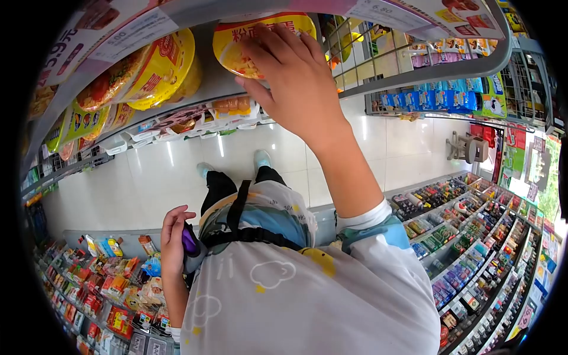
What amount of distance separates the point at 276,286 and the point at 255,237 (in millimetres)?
125

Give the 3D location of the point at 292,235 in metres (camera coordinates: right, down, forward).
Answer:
(-0.010, 0.122, 0.374)

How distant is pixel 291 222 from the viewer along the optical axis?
0.397 metres

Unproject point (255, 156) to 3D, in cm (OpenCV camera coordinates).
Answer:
(-30.7, -15.7, 130.1)

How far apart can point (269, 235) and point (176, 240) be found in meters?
0.189

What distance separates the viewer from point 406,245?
27.5 cm

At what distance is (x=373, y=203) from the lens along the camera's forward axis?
0.911 feet

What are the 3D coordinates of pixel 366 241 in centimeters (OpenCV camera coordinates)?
(10.9, 10.0, 25.8)

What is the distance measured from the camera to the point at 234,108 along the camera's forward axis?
0.408 m

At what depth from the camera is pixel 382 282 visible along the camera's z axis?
203 mm

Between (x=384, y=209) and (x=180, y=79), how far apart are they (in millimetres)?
386

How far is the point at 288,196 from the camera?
1.661ft

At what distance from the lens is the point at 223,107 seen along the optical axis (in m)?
0.402

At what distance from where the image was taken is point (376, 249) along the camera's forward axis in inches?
9.55

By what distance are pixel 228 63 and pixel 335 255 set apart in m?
0.337

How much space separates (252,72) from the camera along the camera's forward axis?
20.5cm

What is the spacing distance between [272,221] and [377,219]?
21.3 centimetres

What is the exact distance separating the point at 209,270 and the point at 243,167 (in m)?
1.098
